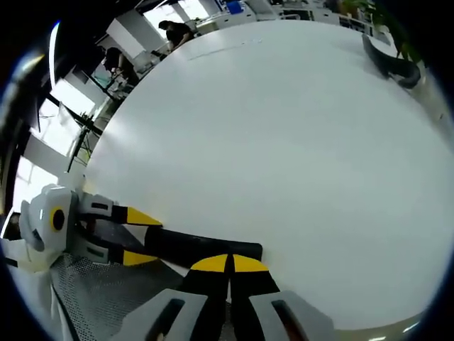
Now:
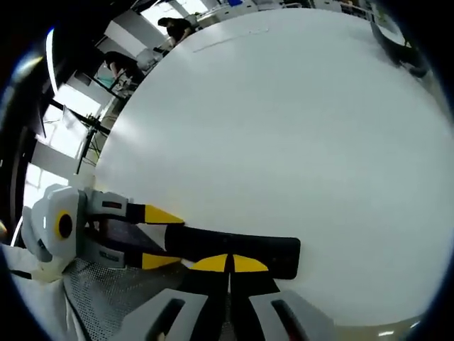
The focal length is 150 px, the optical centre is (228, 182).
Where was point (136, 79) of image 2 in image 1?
[132, 81]
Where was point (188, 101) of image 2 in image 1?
[178, 108]
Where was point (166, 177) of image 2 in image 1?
[152, 181]
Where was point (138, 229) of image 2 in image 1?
[122, 228]
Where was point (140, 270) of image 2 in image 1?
[121, 266]
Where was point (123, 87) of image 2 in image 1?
[118, 88]
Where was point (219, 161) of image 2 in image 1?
[201, 168]
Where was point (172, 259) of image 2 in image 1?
[150, 258]
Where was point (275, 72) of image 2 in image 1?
[261, 84]
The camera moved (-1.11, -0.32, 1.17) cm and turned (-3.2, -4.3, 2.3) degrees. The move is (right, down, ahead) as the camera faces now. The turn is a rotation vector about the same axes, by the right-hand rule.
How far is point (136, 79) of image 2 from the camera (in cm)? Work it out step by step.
Match in image 1: (132, 81)
Lens distortion: too large to triangulate
Depth by eye ≈ 148.6 cm
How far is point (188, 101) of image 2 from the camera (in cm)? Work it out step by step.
Match in image 1: (178, 108)
Lens distortion: too large to triangulate
Depth by eye ≈ 26.3 cm
